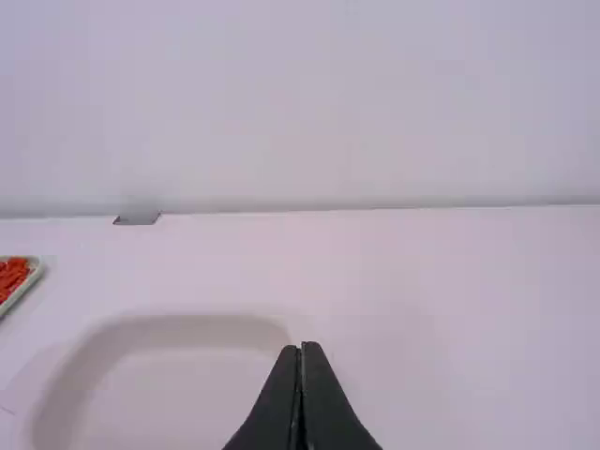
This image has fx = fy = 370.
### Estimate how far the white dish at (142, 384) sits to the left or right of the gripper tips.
13.7 cm to the left

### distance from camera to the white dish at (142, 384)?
31.0 cm

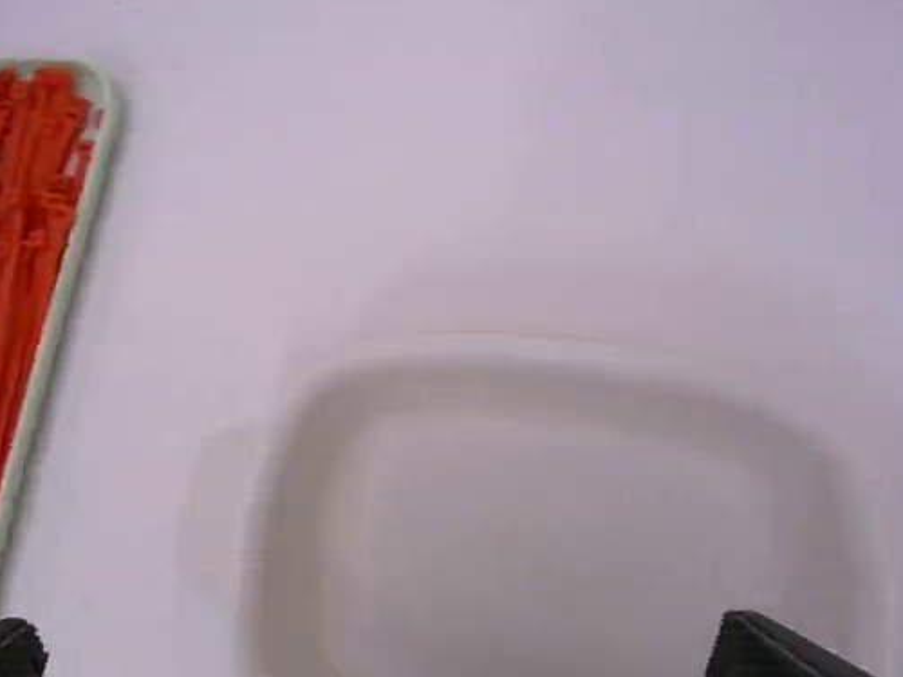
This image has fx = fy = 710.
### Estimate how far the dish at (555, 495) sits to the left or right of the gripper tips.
6.4 cm to the right

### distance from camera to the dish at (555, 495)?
25.8 cm

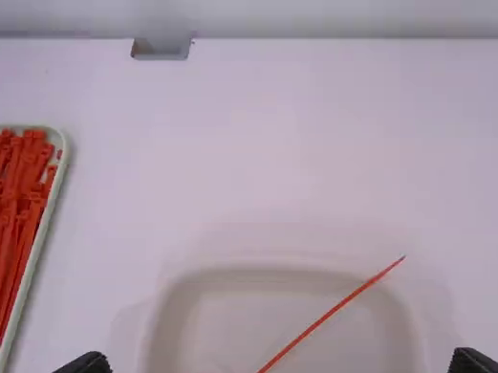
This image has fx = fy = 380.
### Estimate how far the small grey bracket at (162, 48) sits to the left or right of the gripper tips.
13.1 cm to the left

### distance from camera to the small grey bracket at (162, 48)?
41.5 cm

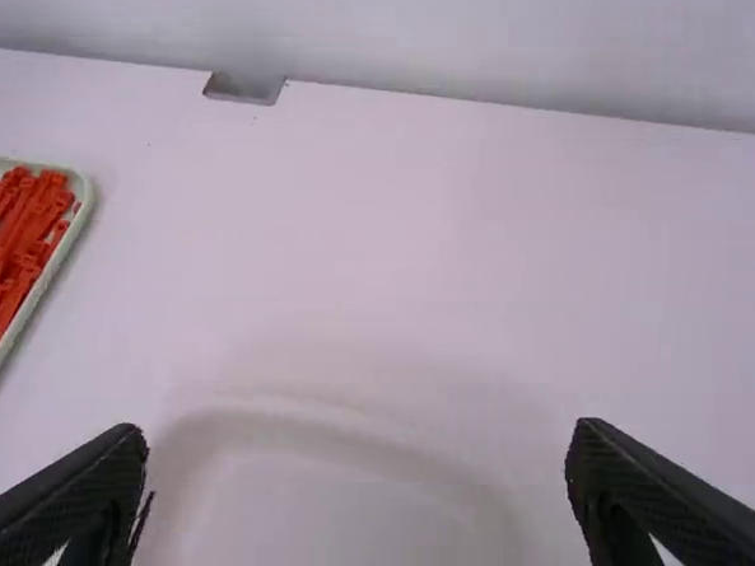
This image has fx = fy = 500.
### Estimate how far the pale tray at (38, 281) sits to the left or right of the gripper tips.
20.4 cm to the left

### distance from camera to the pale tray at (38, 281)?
31.5 cm

